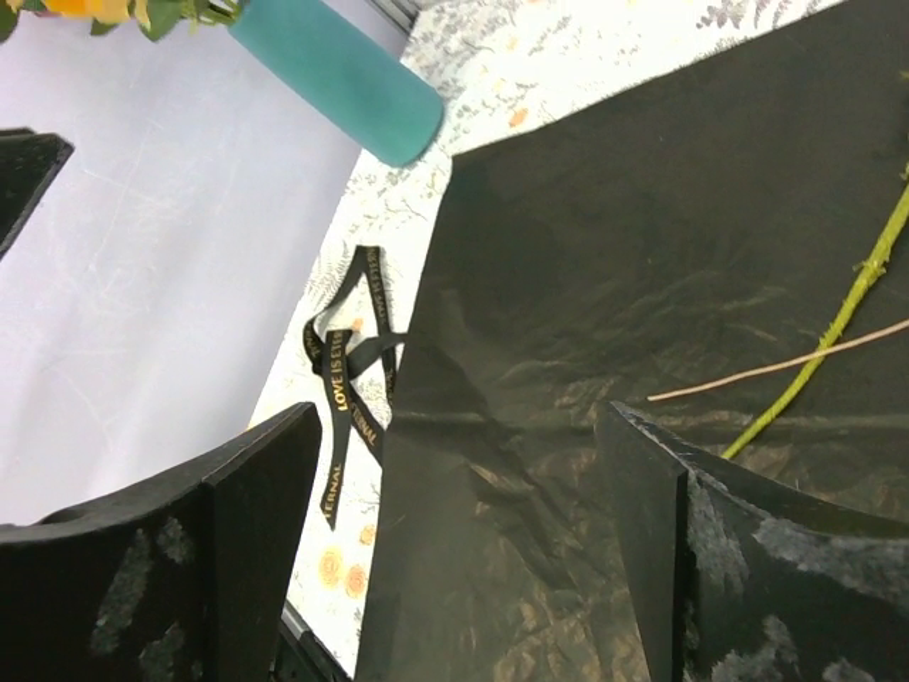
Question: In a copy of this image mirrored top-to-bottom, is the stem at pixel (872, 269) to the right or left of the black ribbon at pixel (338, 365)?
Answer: Right.

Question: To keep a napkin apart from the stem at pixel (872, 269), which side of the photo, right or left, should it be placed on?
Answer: Left.

